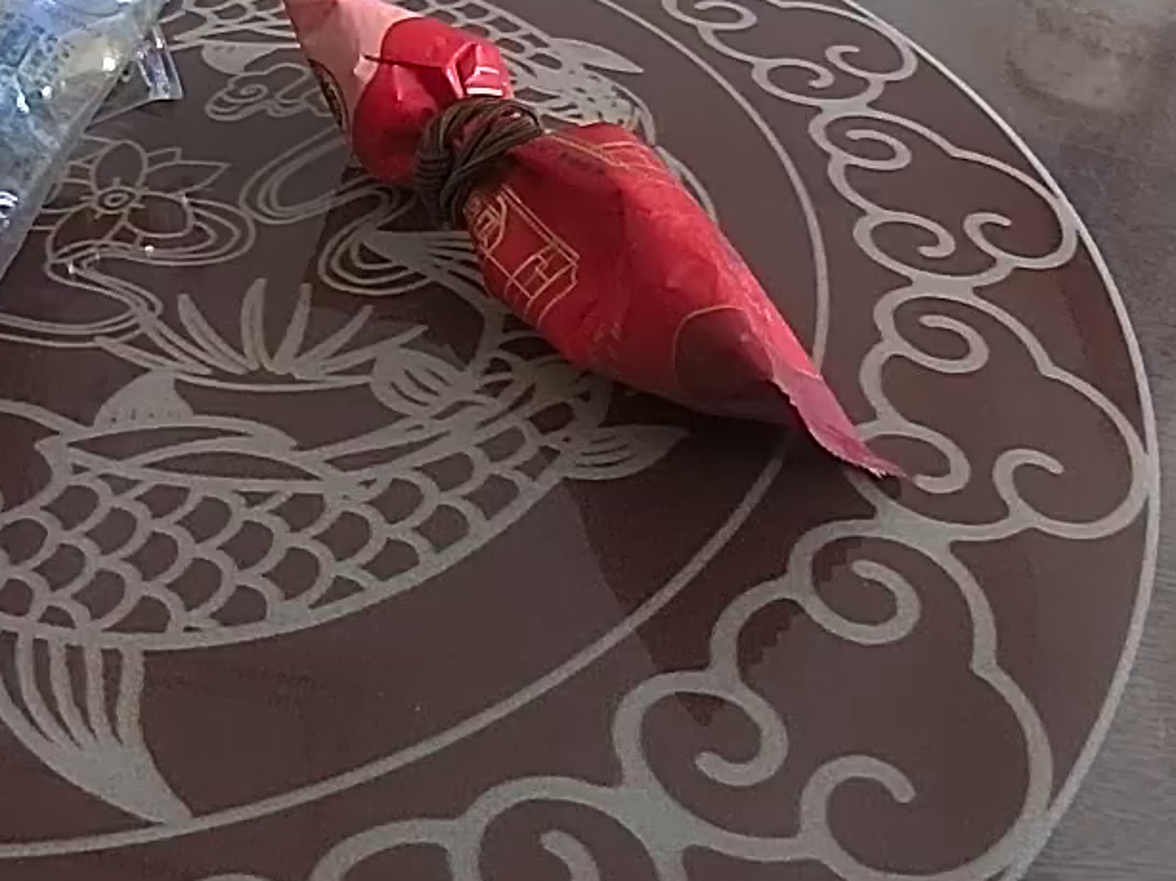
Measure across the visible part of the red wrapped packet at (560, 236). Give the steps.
True size ~ 3.0 cm
Edges: (499, 300), (650, 145)
Size in the image = sqrt((650 - 499)**2 + (300 - 145)**2) = 216 px
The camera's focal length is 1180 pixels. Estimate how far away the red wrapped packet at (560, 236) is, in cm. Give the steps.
Depth = focal length * true size / size in the image = 1180 * 3.0 / 216 = 16.4 cm
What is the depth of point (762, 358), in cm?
13.4
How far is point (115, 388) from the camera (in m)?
0.16
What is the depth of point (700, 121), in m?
0.20
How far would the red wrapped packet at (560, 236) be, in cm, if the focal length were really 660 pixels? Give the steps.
Depth = focal length * true size / size in the image = 660 * 3.0 / 216 = 9.2 cm
